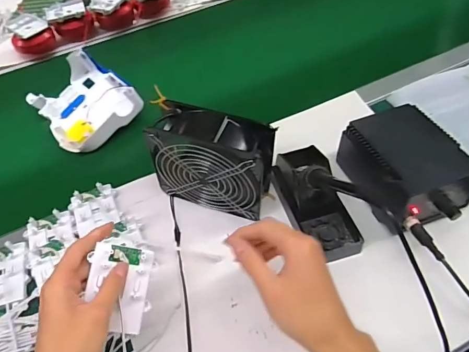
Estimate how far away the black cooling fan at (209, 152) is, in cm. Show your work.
Opposite edges: (144, 136), (270, 173)
Physical size ≈ 17.4 cm
Size in pixels = √((270 - 144)² + (173 - 136)²) = 131 px
Focal length ≈ 380 px
Depth = focal length × physical size / size in pixels = 380 × 17.4 / 131 = 50.5 cm
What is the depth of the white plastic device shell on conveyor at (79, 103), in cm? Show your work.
Opposite edges: (60, 146), (126, 82)
Physical size ≈ 16.4 cm
Size in pixels = √((126 - 60)² + (146 - 82)²) = 92 px
Depth = focal length × physical size / size in pixels = 380 × 16.4 / 92 = 67.7 cm
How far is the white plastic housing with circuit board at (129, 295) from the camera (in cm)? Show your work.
Opposite edges: (124, 244), (109, 332)
Physical size ≈ 8.8 cm
Size in pixels = √((124 - 109)² + (332 - 244)²) = 89 px
Depth = focal length × physical size / size in pixels = 380 × 8.8 / 89 = 37.6 cm
